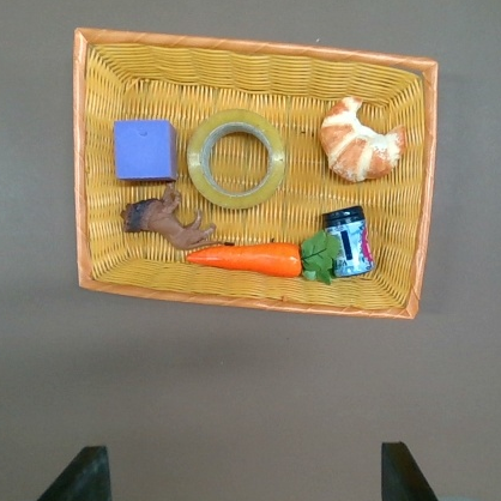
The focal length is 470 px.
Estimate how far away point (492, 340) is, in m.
0.602
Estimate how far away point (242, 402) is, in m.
0.613
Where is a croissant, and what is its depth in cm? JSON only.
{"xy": [361, 154], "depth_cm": 52.3}
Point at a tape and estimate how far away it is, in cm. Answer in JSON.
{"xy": [222, 124], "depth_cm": 52.2}
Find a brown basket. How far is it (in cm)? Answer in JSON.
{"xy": [132, 76], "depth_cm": 54.7}
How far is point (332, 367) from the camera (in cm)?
60.7
